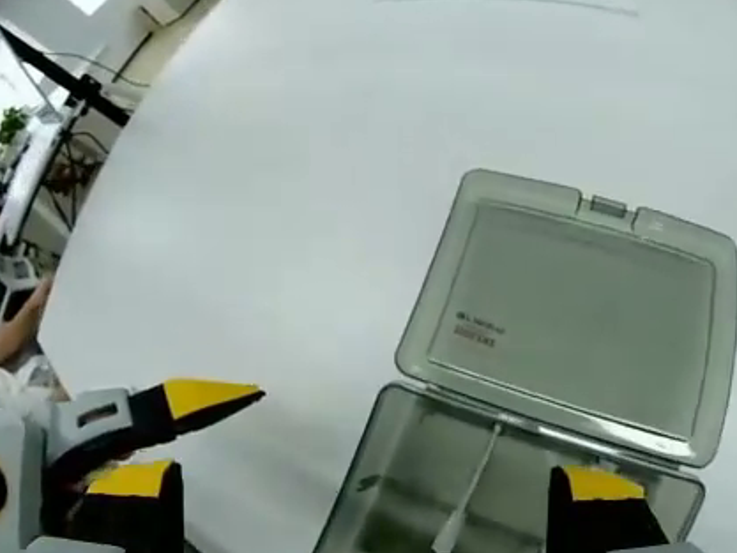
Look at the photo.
From where this photo was taken, how far away is the box seen at (x=410, y=490)? Report lengths in cm.
Answer: The box seen at (x=410, y=490) sits about 17.9 cm away.
Find out if point (x=681, y=409) is farther than 30 cm from the camera
(Y/N)
Answer: N.
Do you think point (x=175, y=269) or point (x=200, y=384) is closer to the camera?
Answer: The nearer one is point (x=200, y=384).
